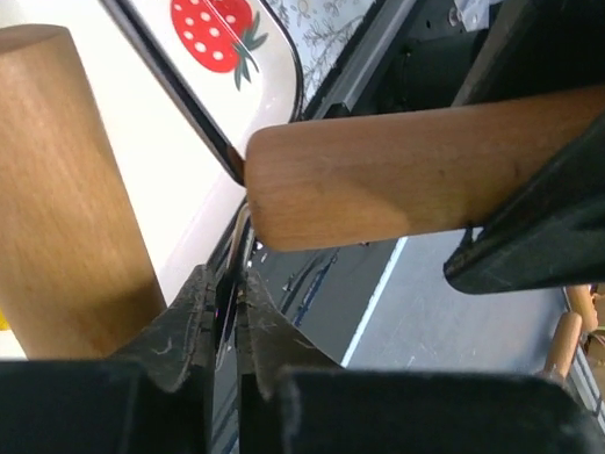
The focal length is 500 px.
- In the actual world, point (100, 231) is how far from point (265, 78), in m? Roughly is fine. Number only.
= 0.22
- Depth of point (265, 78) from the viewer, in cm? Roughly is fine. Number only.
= 30
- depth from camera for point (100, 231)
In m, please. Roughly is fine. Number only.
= 0.11
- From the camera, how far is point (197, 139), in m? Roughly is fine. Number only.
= 0.27
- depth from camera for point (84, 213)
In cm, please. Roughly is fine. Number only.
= 10
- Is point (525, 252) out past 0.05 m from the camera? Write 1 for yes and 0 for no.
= 1
